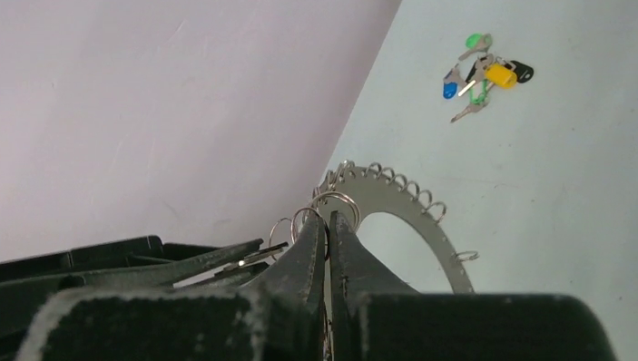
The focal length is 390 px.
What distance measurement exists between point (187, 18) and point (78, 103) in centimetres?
22.0

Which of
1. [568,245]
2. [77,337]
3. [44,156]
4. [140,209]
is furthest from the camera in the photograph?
[140,209]

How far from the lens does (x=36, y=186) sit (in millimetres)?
601

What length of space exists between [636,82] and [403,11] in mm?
477

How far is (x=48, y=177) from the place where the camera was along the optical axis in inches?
23.83

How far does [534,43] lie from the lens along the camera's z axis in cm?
46.9

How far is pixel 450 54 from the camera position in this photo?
0.586 meters

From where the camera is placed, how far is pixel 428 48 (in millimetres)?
636

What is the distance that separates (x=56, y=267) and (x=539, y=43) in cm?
52.4

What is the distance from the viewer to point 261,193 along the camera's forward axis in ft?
2.541

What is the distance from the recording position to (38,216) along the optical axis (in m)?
0.609

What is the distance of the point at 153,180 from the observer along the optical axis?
0.677 m

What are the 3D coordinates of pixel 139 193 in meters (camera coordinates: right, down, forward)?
(-0.305, 0.022, 0.671)

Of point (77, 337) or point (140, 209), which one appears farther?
point (140, 209)

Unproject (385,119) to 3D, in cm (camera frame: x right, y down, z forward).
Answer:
(11.3, -10.4, 65.9)

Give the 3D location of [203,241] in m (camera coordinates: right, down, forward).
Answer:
(-0.215, 0.115, 0.738)

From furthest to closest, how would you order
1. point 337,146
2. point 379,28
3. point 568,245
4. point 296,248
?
point 379,28, point 337,146, point 568,245, point 296,248

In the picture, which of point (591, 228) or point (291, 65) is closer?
point (591, 228)

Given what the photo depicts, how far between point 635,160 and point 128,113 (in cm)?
67.1

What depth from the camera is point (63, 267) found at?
0.648 feet

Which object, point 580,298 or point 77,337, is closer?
point 77,337

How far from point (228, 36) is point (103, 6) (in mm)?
193

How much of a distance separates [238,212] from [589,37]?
609mm
